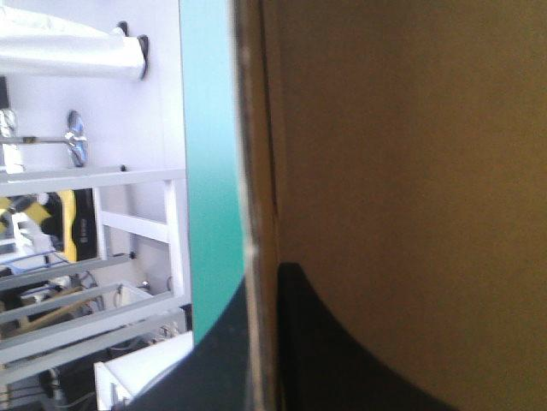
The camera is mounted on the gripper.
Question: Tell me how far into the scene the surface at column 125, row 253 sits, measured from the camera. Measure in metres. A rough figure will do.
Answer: The z-distance from the camera to the surface at column 125, row 253 is 2.3 m.

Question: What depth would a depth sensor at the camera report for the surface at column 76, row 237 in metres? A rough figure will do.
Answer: The depth at the surface at column 76, row 237 is 2.6 m.

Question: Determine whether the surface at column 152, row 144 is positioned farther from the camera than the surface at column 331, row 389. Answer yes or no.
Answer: Yes.

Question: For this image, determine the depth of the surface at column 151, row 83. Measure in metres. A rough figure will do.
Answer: The estimated depth of the surface at column 151, row 83 from the camera is 1.9 m.

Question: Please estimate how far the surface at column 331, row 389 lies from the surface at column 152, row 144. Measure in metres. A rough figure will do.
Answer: The segment joining the surface at column 331, row 389 and the surface at column 152, row 144 has a length of 1.9 m.

